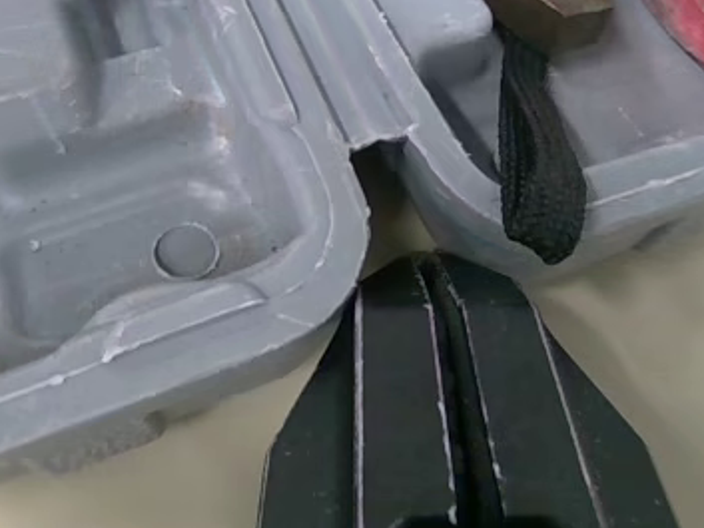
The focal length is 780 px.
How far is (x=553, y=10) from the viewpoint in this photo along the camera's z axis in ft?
0.340

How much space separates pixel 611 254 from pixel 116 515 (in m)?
0.066

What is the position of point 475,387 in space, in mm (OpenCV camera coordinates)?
(11, 11, 71)

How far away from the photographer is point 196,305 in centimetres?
7.5

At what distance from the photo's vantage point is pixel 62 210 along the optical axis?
9.5 cm

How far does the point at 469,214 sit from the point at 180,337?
0.034m

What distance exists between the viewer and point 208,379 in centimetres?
7.4

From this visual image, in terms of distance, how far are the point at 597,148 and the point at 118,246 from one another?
6.5 centimetres

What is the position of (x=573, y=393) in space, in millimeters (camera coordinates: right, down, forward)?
(20, 12, 70)

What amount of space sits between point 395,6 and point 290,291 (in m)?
0.045

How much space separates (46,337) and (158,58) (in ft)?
0.124

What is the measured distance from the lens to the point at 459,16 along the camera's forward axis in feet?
0.330

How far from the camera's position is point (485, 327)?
0.080 metres

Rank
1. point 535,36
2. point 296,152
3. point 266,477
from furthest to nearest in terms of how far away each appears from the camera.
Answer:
point 535,36 > point 296,152 > point 266,477

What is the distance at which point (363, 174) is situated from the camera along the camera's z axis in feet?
0.318

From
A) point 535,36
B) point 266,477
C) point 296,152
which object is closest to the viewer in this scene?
point 266,477

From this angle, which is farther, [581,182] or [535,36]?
[535,36]

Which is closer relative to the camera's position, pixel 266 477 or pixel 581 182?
pixel 266 477

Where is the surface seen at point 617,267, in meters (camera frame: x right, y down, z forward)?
(0.034, 0.001, 0.101)

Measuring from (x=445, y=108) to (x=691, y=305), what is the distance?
0.133 ft

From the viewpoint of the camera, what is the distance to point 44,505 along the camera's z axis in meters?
0.081

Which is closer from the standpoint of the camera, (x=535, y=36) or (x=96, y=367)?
(x=96, y=367)

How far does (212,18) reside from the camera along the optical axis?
0.095 meters
